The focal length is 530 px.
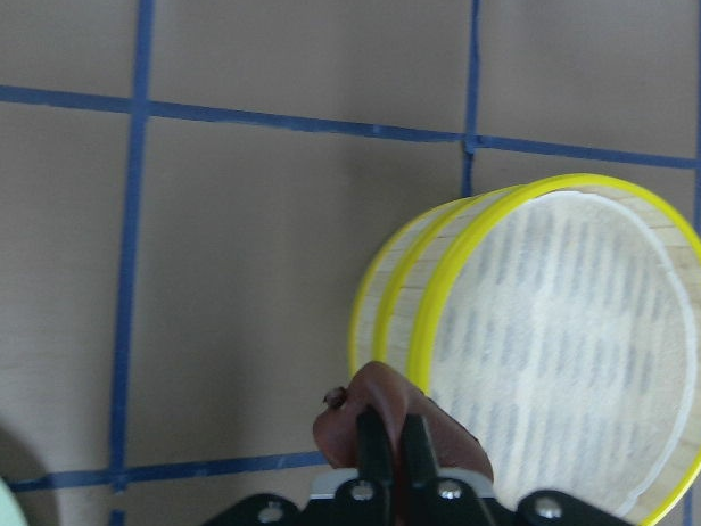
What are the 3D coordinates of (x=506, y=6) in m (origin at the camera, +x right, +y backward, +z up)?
(0.129, -0.434, 0.211)

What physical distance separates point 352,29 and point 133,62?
15.8 centimetres

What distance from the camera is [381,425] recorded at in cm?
15.0

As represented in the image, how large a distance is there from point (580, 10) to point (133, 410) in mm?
477

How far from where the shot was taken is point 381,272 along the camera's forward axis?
370 mm

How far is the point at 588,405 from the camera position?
0.345m

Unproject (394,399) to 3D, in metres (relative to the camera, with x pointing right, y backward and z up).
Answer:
(0.013, -0.158, -0.041)

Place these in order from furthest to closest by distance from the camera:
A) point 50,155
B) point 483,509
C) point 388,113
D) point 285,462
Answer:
1. point 388,113
2. point 285,462
3. point 50,155
4. point 483,509

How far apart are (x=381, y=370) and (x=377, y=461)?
0.143 feet

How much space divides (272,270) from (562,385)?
20.9 centimetres

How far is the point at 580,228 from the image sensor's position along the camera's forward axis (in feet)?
1.131

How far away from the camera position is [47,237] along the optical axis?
0.335 metres

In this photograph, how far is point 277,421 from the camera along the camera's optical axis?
37.6 centimetres

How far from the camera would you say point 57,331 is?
0.335 meters

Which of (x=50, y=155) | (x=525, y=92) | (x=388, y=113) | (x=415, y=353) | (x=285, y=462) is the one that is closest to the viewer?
(x=415, y=353)

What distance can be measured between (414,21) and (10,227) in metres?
0.320

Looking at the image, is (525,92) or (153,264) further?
(525,92)

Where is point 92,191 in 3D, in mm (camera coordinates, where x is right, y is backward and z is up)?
(-168, -342, 46)

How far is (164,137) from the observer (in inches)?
14.00

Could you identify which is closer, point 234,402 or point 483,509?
point 483,509

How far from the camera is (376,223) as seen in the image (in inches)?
15.72

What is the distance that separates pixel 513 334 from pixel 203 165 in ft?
0.768

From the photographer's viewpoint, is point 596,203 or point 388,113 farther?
point 388,113
